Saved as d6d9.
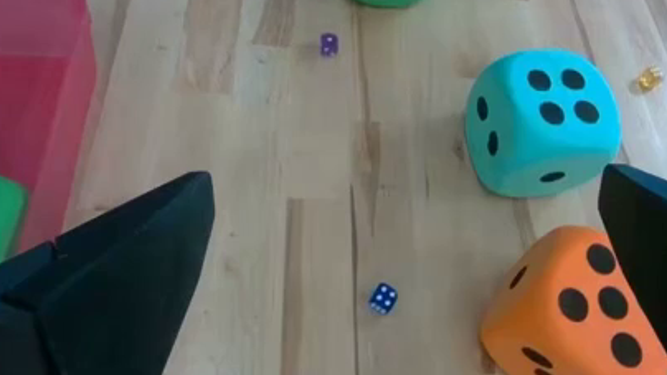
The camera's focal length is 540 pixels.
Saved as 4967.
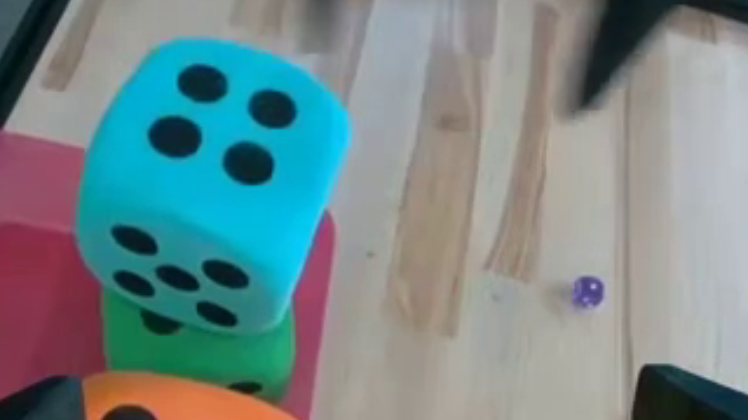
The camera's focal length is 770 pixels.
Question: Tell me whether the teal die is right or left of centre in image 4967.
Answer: Left.

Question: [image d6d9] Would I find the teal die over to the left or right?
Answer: Right.

